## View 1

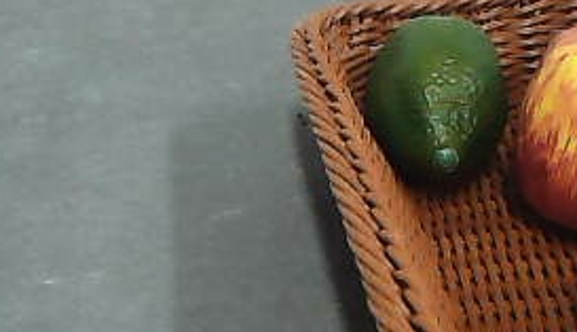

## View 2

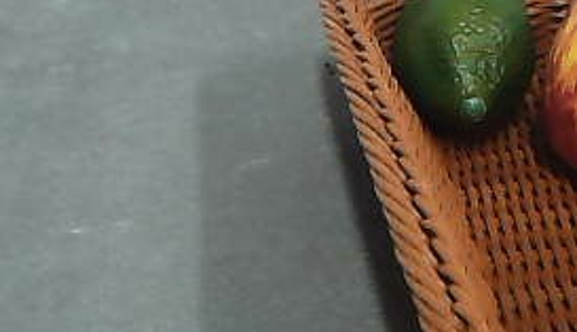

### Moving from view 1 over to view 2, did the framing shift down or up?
down

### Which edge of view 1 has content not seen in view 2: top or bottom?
top

